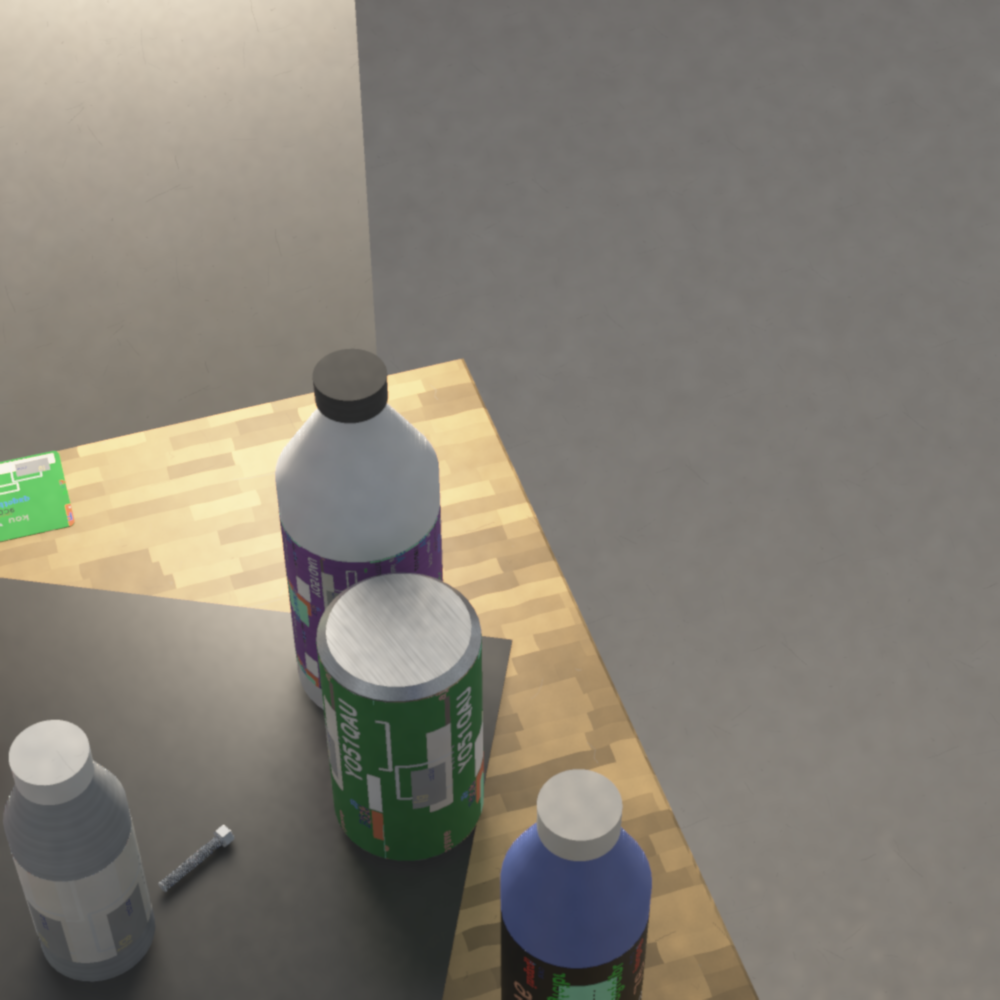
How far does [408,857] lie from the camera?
89.0 cm

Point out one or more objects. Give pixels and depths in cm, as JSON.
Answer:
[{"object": "can", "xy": [403, 714], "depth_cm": 81.5}, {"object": "bolt", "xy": [198, 856], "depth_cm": 89.2}]

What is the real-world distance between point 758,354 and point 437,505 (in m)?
1.618

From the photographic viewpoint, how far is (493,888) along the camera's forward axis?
89.0 centimetres

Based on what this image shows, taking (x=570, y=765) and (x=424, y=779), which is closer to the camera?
(x=424, y=779)

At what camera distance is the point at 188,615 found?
0.991 meters

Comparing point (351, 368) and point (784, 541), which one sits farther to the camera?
point (784, 541)

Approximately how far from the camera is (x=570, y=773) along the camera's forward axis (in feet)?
2.422

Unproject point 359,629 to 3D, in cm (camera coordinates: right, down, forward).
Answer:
(-5.6, 5.2, 82.8)

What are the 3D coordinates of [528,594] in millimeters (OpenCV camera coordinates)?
(14, 46, 1001)

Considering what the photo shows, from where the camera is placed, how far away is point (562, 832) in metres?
0.721

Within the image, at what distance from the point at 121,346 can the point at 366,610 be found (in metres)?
0.569

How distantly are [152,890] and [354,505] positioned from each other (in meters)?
0.191

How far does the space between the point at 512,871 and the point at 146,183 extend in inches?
25.34

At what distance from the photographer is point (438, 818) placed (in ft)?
2.867

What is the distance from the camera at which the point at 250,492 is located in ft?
3.433

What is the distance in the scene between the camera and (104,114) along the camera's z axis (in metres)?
1.220

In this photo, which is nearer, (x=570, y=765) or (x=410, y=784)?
(x=410, y=784)
